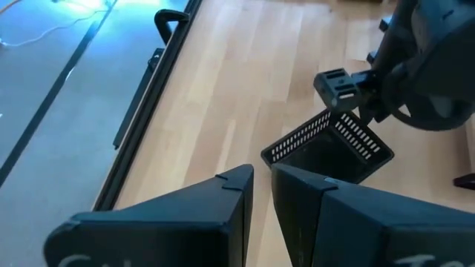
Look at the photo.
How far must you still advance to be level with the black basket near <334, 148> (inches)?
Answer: 10.8 in forward.
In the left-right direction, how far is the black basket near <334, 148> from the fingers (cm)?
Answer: It's 14.8 cm to the right.
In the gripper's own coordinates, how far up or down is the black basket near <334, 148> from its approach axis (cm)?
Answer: Shift 10.2 cm down.
